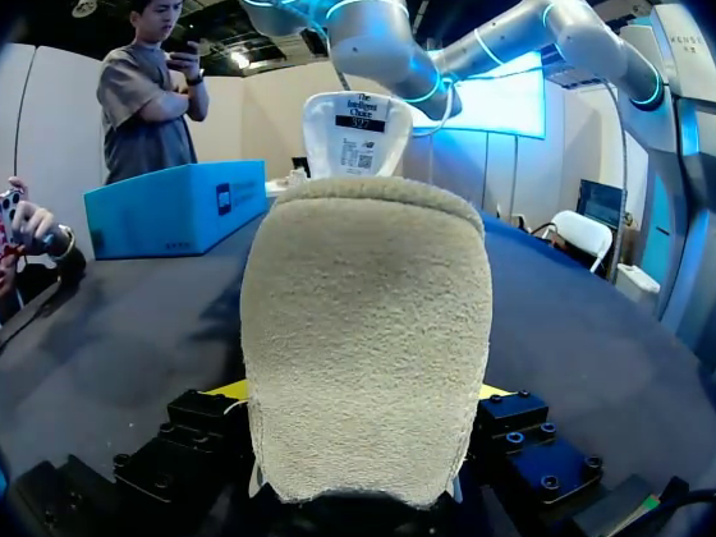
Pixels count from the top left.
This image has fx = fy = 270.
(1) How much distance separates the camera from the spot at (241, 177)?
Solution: Approximately 0.50 meters.
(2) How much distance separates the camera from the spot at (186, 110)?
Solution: Approximately 0.66 meters.
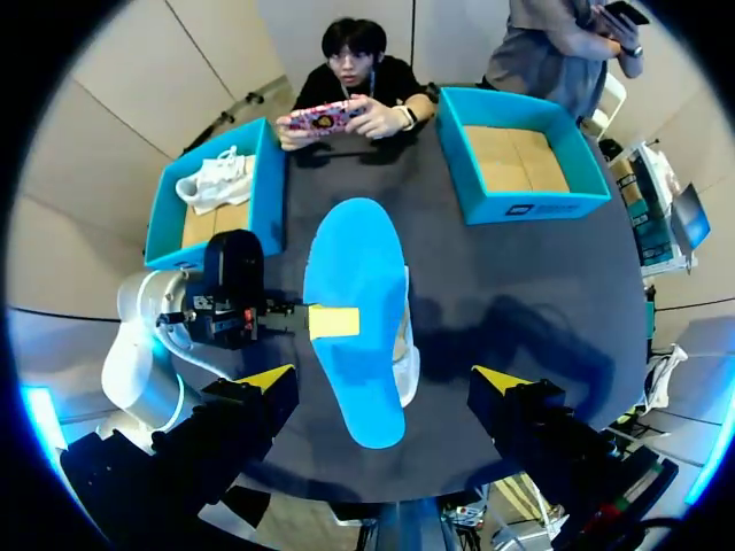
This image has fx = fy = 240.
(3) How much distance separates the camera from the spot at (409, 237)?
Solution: Approximately 0.50 meters.
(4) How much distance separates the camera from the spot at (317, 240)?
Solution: Approximately 0.21 meters.
